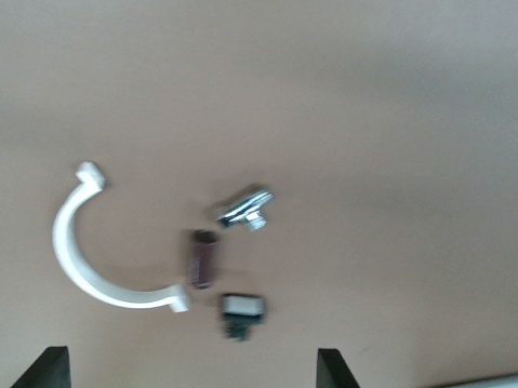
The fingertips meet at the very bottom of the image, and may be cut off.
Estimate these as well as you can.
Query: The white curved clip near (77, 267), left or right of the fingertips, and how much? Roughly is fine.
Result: The off-center distance of the white curved clip near (77, 267) from the gripper centerline is 15 centimetres to the left.
